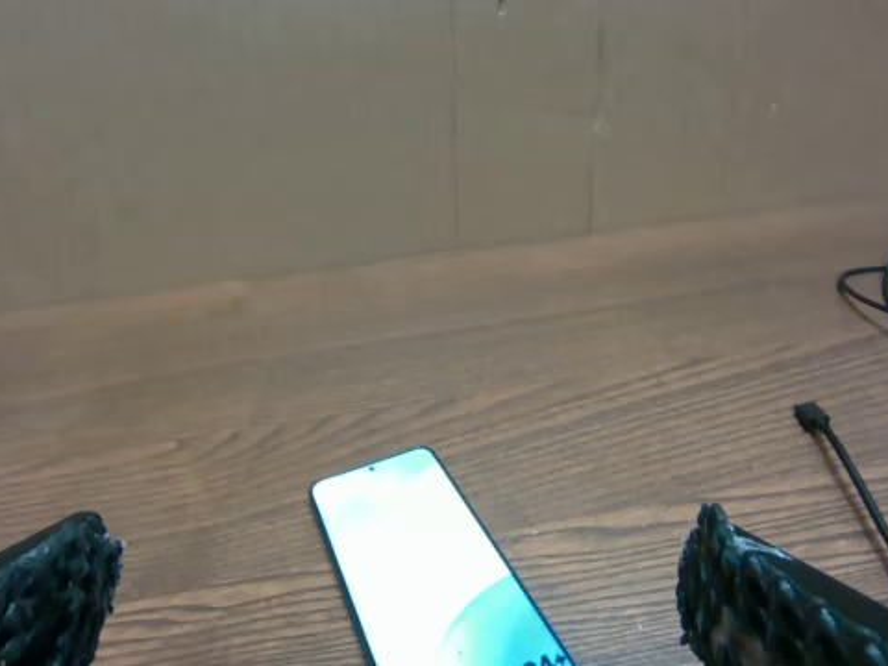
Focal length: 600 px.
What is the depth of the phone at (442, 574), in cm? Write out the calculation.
Actual size ≈ 7.6 cm
Edge pixels: (359, 630), (493, 541)
Size in the image = sqrt((493 - 359)^2 + (630 - 541)^2) = 161 px
Depth = focal length * actual size / size in the image = 600 * 7.6 / 161 = 28.3 cm
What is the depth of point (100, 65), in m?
0.51
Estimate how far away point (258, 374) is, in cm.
45.8
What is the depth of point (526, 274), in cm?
57.4
